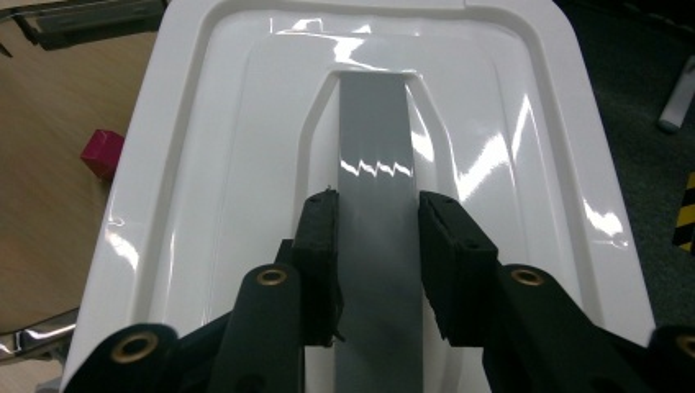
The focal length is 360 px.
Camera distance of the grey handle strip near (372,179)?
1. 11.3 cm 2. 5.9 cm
1.
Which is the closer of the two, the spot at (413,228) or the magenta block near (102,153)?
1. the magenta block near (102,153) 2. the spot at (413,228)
2.
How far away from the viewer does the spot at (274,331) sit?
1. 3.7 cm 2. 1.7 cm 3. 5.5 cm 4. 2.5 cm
3.
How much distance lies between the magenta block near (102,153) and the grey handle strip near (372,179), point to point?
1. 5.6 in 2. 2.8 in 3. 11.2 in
3.
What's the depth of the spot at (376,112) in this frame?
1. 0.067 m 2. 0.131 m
2.
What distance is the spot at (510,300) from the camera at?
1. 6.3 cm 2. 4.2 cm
1.
